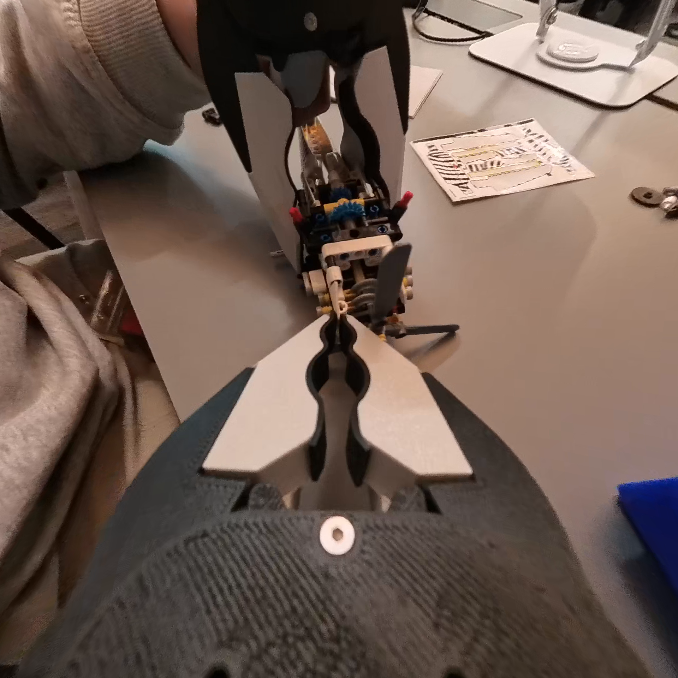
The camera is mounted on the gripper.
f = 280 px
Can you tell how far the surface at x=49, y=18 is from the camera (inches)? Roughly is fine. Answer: It's about 7 in away.
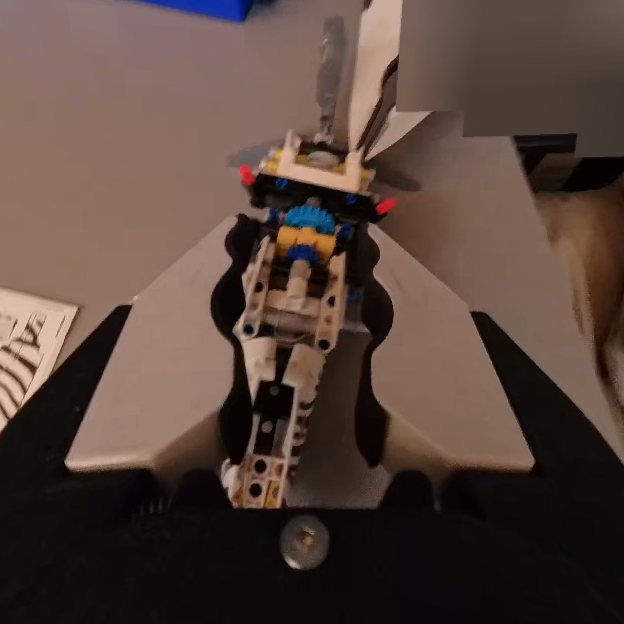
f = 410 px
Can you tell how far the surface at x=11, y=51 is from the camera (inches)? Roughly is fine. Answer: It's about 11 in away.
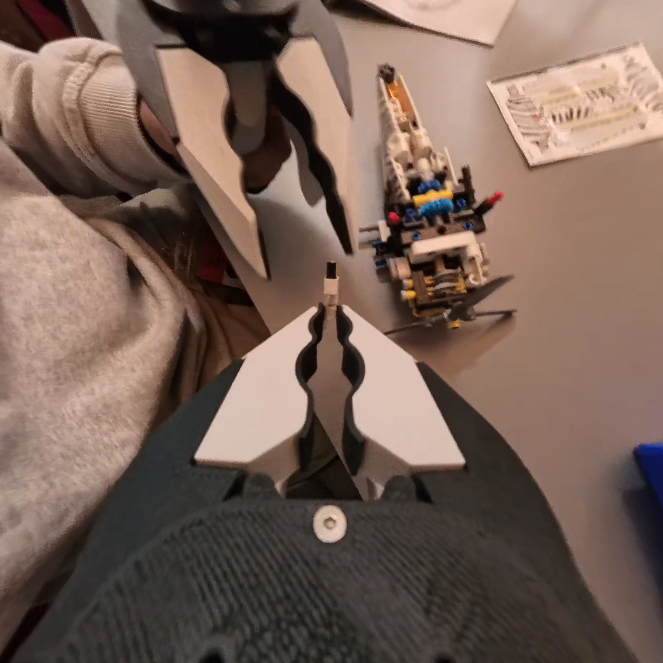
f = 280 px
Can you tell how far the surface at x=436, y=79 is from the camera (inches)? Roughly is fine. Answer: It's about 11 in away.
